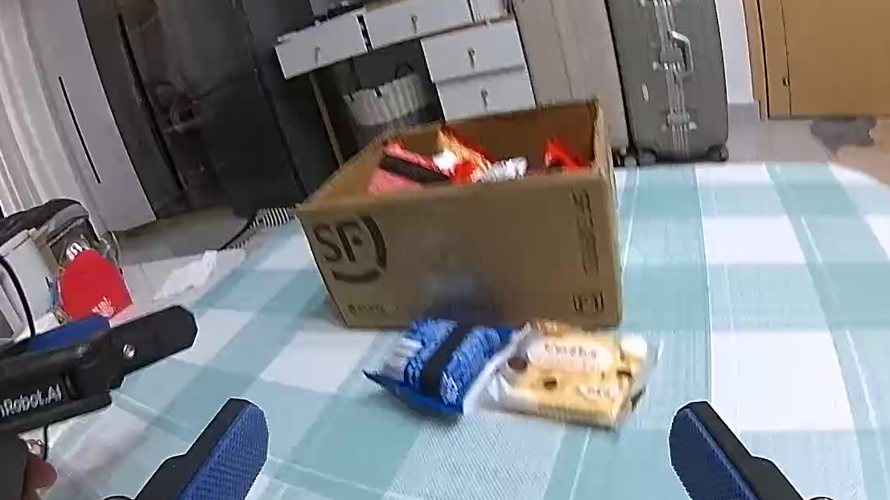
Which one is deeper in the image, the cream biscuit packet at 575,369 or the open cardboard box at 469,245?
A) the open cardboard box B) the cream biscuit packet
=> A) the open cardboard box
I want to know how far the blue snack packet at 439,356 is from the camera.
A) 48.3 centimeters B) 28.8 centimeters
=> B) 28.8 centimeters
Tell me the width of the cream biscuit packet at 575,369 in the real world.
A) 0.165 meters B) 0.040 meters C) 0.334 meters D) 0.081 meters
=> D) 0.081 meters
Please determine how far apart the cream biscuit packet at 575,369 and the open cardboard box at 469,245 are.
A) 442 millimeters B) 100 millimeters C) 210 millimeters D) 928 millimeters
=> B) 100 millimeters
